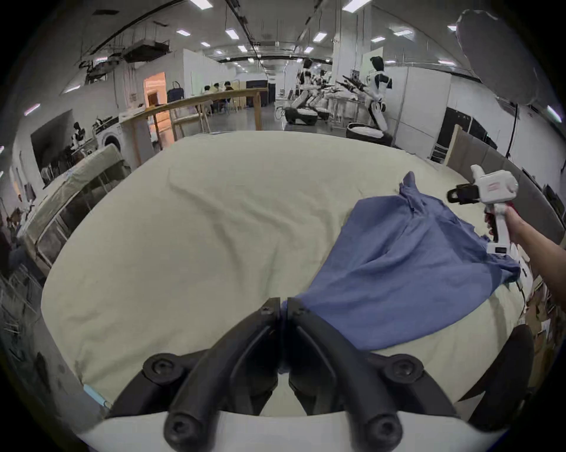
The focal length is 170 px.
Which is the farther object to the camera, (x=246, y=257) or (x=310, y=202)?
(x=310, y=202)

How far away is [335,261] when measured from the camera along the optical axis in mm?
233

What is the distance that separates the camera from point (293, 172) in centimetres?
45.7

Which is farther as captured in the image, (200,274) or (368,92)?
(368,92)

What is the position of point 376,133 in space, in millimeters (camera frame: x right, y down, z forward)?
(1364, -1372, 1960)

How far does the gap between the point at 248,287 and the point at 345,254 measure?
0.15m

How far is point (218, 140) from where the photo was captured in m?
0.74

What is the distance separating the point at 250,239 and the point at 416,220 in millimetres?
350

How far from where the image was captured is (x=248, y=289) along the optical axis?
0.673ft

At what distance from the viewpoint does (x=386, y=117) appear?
261.4 centimetres

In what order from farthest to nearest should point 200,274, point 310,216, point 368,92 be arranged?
point 368,92 > point 310,216 > point 200,274

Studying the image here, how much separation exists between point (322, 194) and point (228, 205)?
0.683ft

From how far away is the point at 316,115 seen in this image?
3057 millimetres

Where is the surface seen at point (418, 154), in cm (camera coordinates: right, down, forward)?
(236.8, -126.4, 212.2)

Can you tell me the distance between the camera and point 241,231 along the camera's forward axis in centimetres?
28.0

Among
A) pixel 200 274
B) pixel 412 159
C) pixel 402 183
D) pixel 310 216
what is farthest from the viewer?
pixel 412 159

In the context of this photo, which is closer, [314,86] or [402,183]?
[402,183]

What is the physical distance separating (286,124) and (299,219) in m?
3.81

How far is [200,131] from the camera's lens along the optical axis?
230.9 centimetres

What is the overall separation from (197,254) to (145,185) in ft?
1.35

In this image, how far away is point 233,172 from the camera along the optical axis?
1.477 ft

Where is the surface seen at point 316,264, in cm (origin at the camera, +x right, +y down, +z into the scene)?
(4.9, 5.5, 23.6)

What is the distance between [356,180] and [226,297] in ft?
1.44
